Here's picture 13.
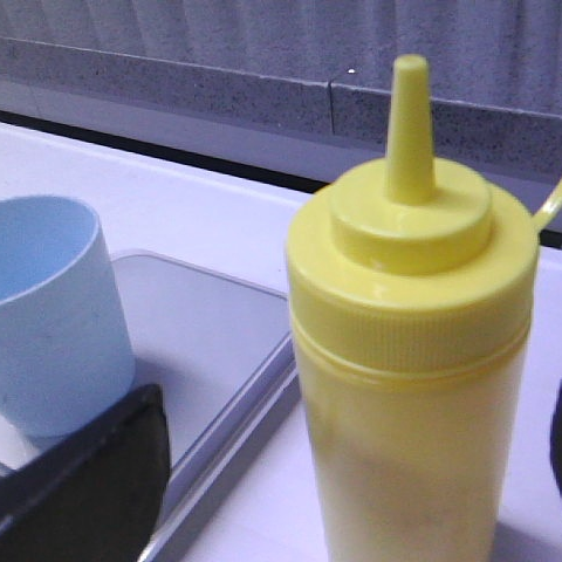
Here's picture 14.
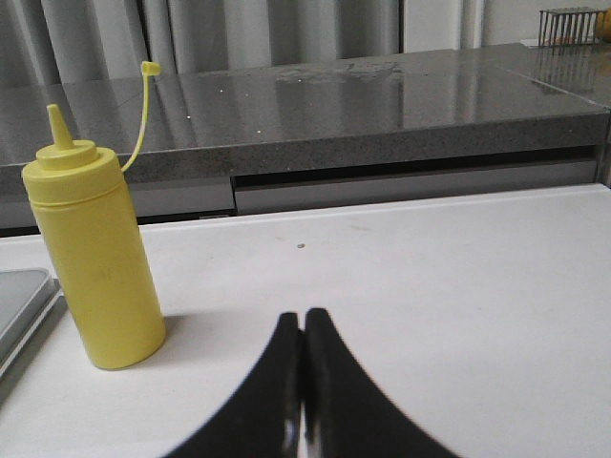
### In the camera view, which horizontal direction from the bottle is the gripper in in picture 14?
Right.

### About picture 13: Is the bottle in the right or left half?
Right.

